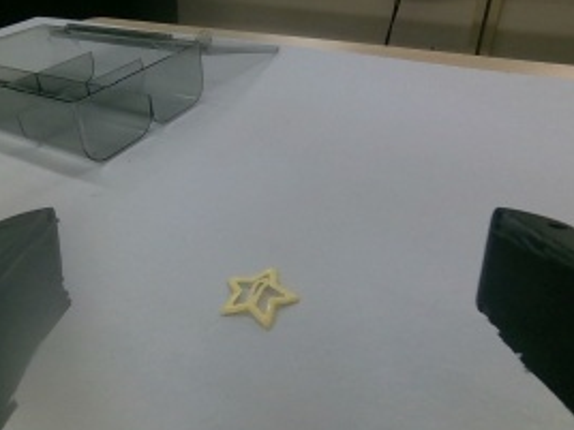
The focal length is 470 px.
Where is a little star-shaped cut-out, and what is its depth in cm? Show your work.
Pixel: (260, 294)
Edges: (230, 286), (287, 305)
Span in pixels = sqrt((287 - 230)**2 + (305 - 286)**2) = 60 px
True span ~ 2.4 cm
Depth = focal length * true span / span in pixels = 470 * 2.4 / 60 = 18.8 cm
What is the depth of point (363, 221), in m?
0.22
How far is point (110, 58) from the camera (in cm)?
39.6
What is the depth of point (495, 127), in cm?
28.0
